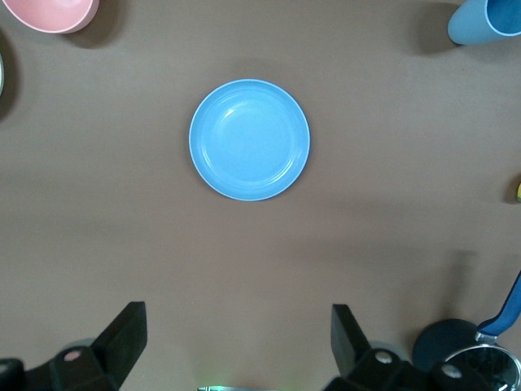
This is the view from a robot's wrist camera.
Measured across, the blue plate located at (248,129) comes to 8 inches.
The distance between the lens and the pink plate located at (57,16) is 19 inches.
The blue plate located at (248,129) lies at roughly 21 inches from the camera.
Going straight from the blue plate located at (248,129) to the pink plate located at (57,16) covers 13 inches.
